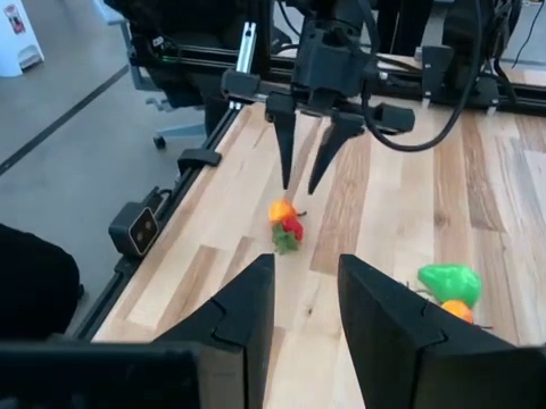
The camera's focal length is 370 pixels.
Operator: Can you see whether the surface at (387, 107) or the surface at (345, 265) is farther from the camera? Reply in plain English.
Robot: The surface at (387, 107) is farther.
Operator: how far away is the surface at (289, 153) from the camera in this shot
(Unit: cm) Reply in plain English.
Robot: It's roughly 35.9 cm from the lens.
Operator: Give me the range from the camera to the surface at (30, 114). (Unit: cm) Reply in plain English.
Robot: Maybe 226.3 cm.
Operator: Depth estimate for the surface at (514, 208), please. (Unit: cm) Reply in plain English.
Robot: Depth: 47.1 cm.
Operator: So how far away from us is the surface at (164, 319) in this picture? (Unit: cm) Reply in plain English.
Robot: I'd estimate 36.9 cm.
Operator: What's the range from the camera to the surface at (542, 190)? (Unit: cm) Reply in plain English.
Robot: About 49.4 cm.
